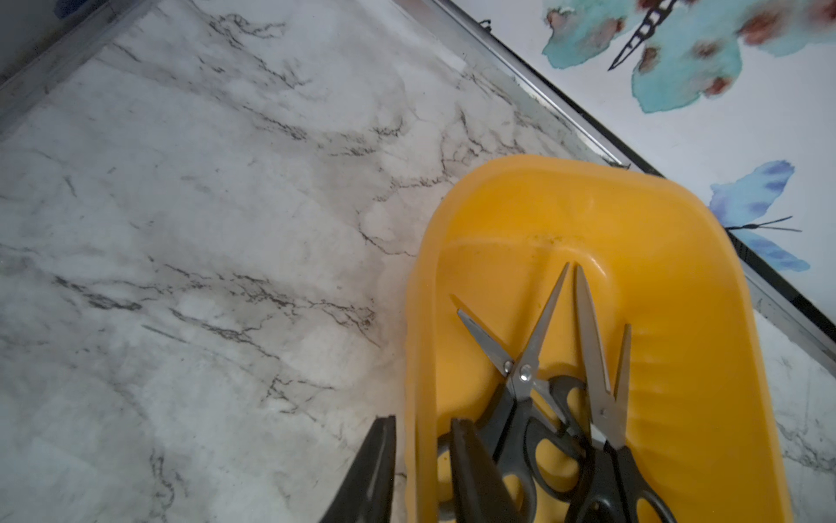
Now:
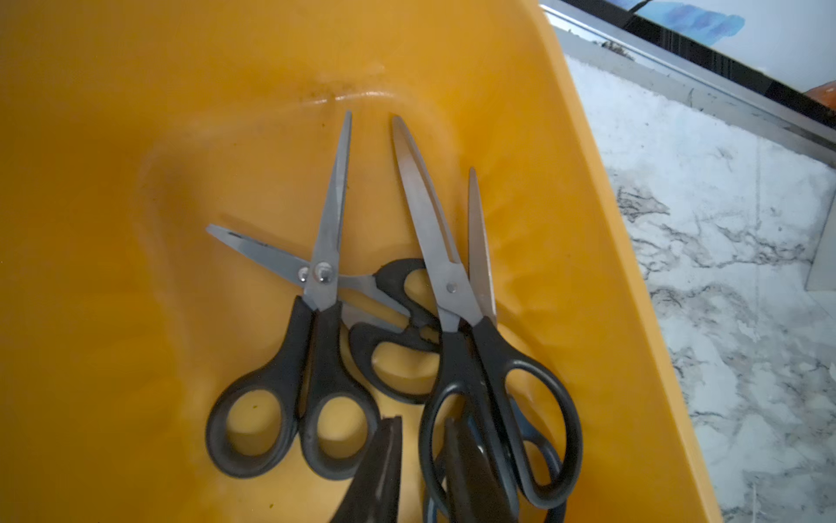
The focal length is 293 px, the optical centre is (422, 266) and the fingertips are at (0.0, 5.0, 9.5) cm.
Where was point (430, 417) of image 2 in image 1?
[577, 518]
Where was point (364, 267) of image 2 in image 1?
[543, 373]
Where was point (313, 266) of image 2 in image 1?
[520, 365]
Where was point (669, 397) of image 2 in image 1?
out of view
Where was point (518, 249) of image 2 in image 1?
[652, 400]
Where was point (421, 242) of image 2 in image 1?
[586, 369]
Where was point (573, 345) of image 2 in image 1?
[690, 494]
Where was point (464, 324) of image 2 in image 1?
[608, 446]
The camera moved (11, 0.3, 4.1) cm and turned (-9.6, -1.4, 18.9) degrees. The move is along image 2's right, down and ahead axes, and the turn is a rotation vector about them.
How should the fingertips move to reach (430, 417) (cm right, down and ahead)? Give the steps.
Same point in image 1: (577, 518)
Lens distortion: small
Corrected for the turn = (577, 518) rotated by (9.6, 1.4, -18.9) degrees = (629, 390)
Disparity in x = 629 - 430 = 199 px
Pixels from centre = 629 - 422 = 207 px
Depth = (focal length * move right - pixels from centre * move ahead) / disparity = (293 * 11 - 207 * 4.1) / 199 = (3223 - 848.7) / 199 = 2374.3 / 199 = 11.9 cm
Right of the camera: about 0.3 cm
Down from the camera: about 5.7 cm
Offset = (right, down, depth) - fingertips = (0.3, 5.7, 11.9) - (0.0, 5.0, 9.5) = (0.3, 0.7, 2.4) cm
Is that point where the fingertips would close? no
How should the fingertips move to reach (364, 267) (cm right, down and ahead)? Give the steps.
Same point in image 1: (543, 373)
Lens distortion: small
Corrected for the turn = (543, 373) rotated by (9.6, 1.4, -18.9) degrees = (567, 278)
Disparity in x = 567 - 364 = 203 px
Pixels from centre = 567 - 422 = 145 px
Depth = (focal length * move right - pixels from centre * move ahead) / disparity = (293 * 11 - 145 * 4.1) / 203 = (3223 - 594.5) / 203 = 2628.5 / 203 = 12.9 cm
Right of the camera = (x - centre x) * depth / focal length = (364 - 422) * 12.9 / 293 = -2.6 cm
Down from the camera = (y - centre y) * depth / focal length = (267 - 266) * 12.9 / 293 = 0.0 cm
Offset = (right, down, depth) - fingertips = (-2.6, 0.0, 12.9) - (0.0, 5.0, 9.5) = (-2.6, -5.0, 3.4) cm
Is that point where the fingertips would close? no
